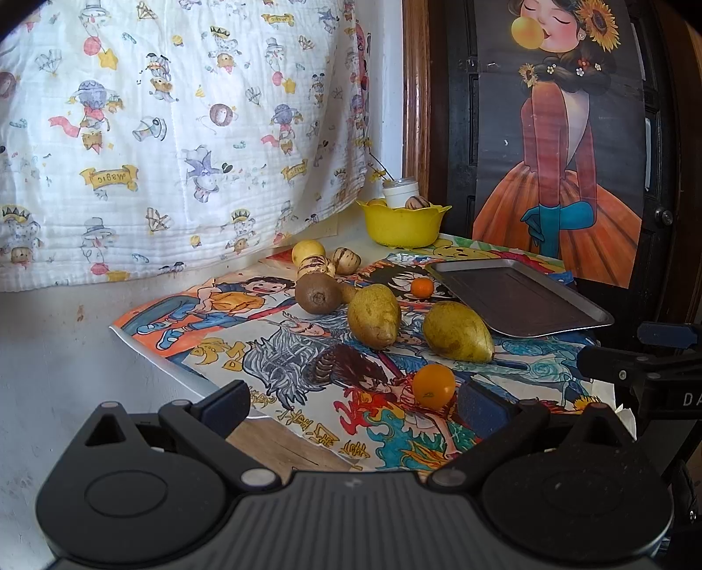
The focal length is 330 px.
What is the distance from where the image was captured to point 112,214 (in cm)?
28.1

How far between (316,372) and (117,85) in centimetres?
38.5

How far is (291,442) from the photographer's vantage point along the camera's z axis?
0.615 feet

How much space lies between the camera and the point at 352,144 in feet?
2.241

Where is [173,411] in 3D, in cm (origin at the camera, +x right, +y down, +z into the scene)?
(-5.3, 3.2, 8.2)

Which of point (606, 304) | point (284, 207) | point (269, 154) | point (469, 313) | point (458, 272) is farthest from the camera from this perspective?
point (606, 304)

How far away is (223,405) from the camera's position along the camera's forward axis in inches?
4.12

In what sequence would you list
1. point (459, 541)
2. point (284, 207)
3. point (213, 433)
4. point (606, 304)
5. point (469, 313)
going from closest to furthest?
point (459, 541) → point (213, 433) → point (469, 313) → point (284, 207) → point (606, 304)

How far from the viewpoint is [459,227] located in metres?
1.048

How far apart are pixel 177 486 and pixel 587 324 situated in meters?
0.449

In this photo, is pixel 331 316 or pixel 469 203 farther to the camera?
pixel 469 203

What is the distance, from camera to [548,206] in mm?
880

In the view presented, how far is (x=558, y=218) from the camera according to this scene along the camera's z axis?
0.876m

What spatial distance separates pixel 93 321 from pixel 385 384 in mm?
351

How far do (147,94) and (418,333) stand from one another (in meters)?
0.433

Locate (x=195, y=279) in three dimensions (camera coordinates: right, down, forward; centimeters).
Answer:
(-23.8, -3.7, 44.5)

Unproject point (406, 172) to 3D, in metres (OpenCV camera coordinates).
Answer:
(0.144, -0.364, 0.844)

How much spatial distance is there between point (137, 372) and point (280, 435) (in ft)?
0.900

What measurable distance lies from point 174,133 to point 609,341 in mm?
1332

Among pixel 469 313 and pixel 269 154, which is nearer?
pixel 469 313

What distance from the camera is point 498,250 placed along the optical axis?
0.758 meters

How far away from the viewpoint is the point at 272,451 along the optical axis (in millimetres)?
194
